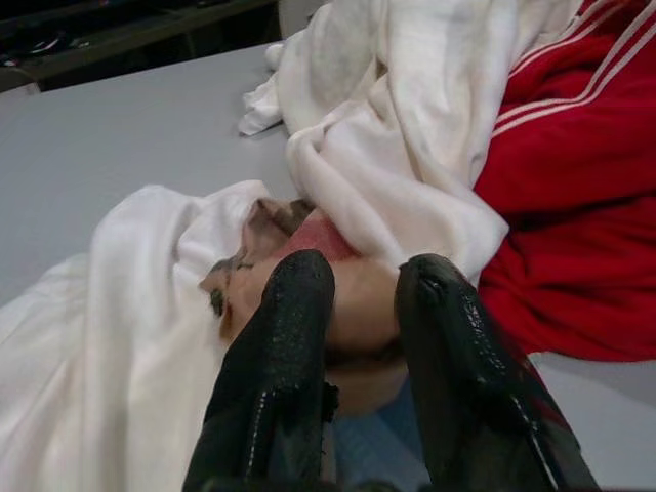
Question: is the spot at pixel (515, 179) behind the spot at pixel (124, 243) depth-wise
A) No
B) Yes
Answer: A

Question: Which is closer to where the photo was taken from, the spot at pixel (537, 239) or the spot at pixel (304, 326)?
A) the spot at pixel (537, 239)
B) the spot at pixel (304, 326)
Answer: B

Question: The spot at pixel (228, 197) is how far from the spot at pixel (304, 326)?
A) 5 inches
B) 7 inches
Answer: B

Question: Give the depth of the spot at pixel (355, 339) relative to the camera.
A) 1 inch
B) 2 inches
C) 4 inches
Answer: C

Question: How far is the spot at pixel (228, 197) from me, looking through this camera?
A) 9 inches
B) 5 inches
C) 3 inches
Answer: A

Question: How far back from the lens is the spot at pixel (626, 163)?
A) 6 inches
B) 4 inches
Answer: A

